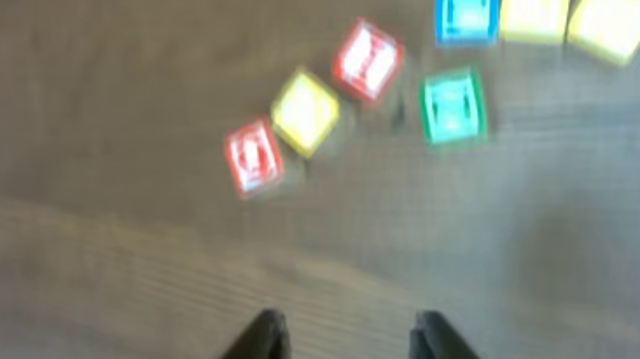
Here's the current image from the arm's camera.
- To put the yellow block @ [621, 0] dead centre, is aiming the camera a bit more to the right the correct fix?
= yes
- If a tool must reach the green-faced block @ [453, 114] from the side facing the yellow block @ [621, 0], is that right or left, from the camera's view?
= right
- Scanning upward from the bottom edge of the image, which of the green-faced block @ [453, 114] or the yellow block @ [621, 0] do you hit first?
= the green-faced block
